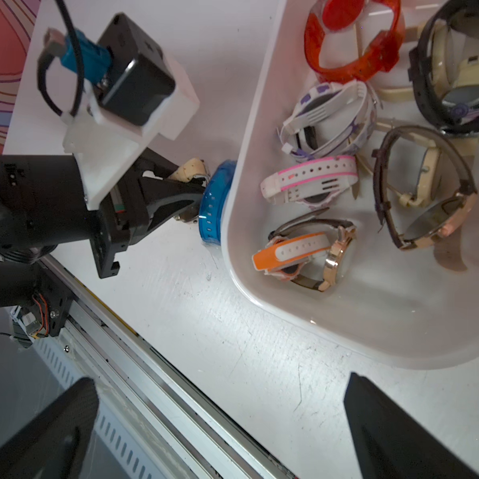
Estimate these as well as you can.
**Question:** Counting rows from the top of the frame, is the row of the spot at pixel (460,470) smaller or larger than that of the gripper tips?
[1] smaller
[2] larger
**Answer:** [2]

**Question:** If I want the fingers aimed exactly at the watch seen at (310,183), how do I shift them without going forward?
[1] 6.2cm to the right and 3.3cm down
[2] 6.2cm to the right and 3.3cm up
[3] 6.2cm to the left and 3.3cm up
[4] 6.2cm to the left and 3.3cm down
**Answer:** [2]

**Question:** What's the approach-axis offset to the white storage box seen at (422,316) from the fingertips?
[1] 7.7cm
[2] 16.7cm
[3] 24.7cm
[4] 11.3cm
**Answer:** [1]

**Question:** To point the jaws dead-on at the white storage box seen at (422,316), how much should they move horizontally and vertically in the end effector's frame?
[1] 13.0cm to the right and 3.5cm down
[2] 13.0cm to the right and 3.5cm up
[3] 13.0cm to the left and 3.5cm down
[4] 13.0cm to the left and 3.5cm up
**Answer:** [1]

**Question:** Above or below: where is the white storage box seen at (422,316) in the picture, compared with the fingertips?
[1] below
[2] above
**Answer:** [2]

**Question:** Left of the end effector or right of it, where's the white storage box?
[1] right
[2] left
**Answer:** [1]

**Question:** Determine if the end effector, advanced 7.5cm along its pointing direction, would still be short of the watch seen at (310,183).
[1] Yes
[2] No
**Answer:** [1]

